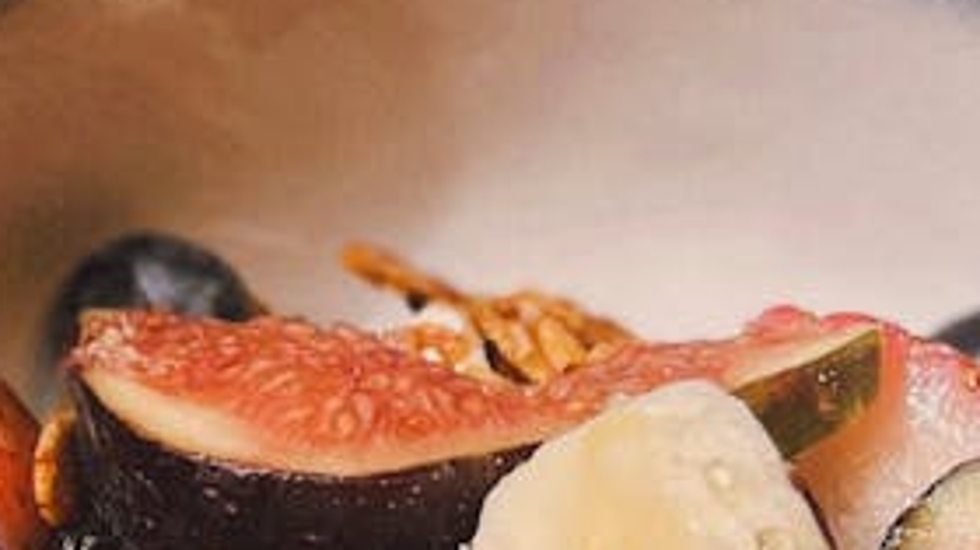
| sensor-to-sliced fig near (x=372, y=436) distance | 26.7 cm |
